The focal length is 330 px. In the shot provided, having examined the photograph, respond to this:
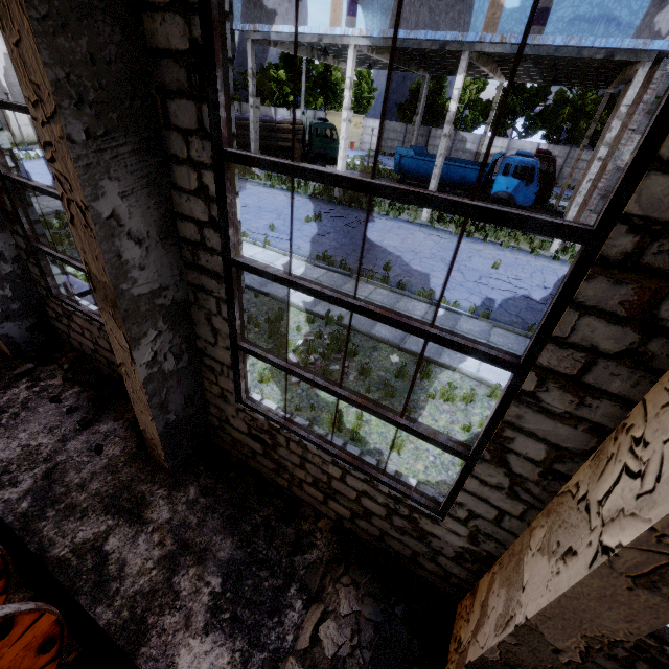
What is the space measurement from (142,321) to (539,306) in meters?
12.7

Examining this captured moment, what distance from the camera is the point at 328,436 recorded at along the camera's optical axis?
4.29 meters

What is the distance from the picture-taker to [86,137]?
2.53m

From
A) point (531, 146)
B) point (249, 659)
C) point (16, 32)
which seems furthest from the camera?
point (531, 146)

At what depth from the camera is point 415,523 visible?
379 cm

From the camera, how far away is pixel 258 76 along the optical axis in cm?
4138

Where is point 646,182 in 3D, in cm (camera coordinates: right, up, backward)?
(151, 74, -162)

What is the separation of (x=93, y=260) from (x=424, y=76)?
109 ft

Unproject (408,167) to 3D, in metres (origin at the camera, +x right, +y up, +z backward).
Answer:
(4.74, 10.72, -21.50)

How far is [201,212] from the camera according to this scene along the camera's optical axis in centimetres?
322

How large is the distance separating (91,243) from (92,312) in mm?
3567

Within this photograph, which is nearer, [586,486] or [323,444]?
[586,486]

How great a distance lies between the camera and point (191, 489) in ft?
15.9

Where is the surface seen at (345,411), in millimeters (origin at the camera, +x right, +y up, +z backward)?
(231, -1615, -7031)

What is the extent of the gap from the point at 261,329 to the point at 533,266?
13.1 m

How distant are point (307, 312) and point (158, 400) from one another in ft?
20.4

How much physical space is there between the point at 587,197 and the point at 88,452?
76.3ft

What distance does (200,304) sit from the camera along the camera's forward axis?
3932 mm

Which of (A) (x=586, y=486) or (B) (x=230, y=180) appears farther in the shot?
(B) (x=230, y=180)

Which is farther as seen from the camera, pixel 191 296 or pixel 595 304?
pixel 191 296

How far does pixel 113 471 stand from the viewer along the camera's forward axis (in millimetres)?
4887

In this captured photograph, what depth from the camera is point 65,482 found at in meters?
4.73

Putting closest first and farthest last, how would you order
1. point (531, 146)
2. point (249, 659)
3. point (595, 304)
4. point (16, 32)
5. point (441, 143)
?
point (595, 304), point (16, 32), point (249, 659), point (441, 143), point (531, 146)
